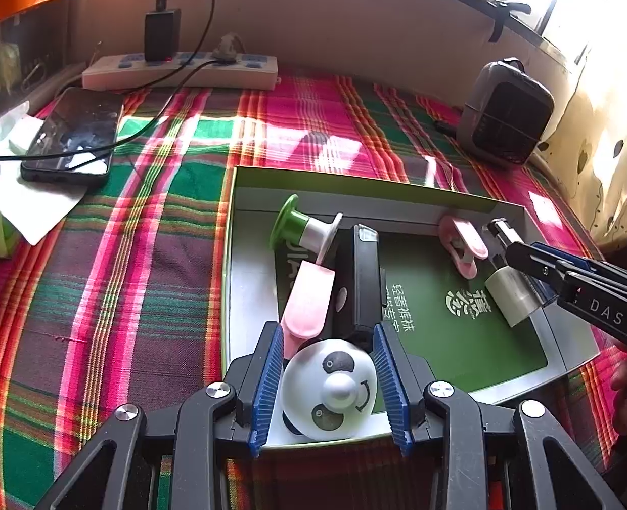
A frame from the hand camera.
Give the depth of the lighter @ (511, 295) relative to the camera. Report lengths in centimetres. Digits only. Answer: 18.3
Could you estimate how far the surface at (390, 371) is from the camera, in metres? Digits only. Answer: 0.091
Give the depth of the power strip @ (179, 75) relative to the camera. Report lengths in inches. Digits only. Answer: 11.7
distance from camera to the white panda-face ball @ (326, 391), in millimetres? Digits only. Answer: 114
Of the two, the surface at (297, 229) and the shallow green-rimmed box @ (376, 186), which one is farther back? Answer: shallow green-rimmed box @ (376, 186)
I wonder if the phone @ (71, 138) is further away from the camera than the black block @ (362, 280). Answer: yes
